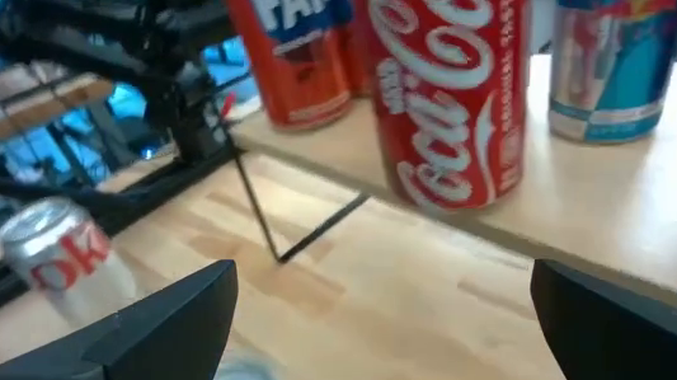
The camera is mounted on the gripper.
TCP correction for the Red Bull can at (619, 20) - Right: 99 mm, up: 71 mm.
alignment offset from the tool axis to the red Coca-Cola can at (441, 31) - Right: 18 mm, up: 64 mm.
the Diet Coke can at (60, 256) sideways correction - Left: 246 mm.
